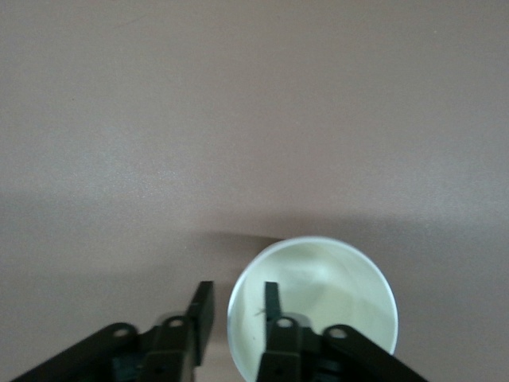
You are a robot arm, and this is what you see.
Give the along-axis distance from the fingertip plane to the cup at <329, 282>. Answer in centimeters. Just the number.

3.9

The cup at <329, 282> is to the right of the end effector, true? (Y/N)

Y.

